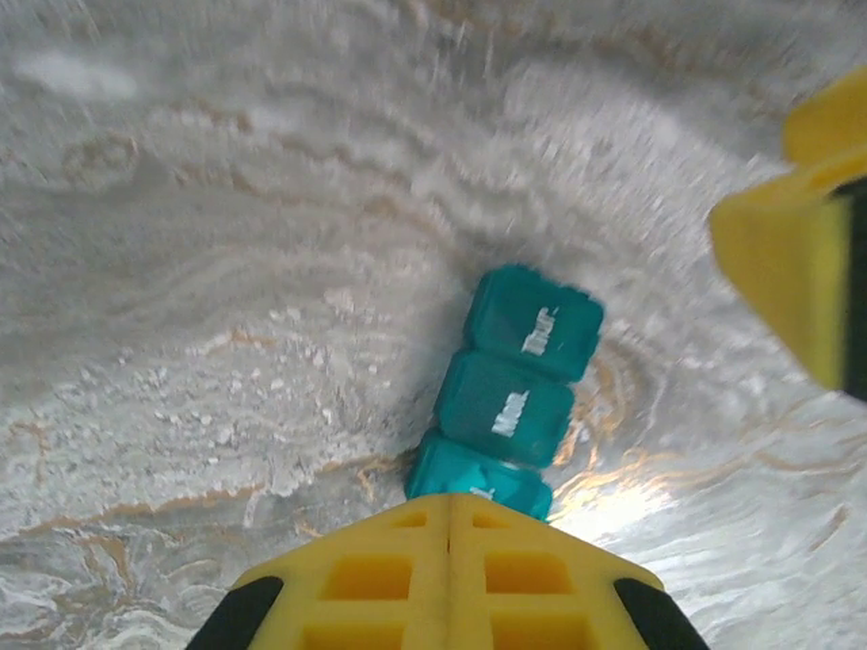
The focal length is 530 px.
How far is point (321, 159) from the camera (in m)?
0.176
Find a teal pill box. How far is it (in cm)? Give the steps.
Pixel: (447, 467)
Opposite edges: (416, 462), (548, 511)
Span in pixels = sqrt((548 - 416)**2 + (511 - 462)**2) = 141 px
Actual span ~ 4.5 cm
Depth = focal length * actual span / span in pixels = 530 * 4.5 / 141 = 16.9 cm
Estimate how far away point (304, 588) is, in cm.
6.2
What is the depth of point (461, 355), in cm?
17.0
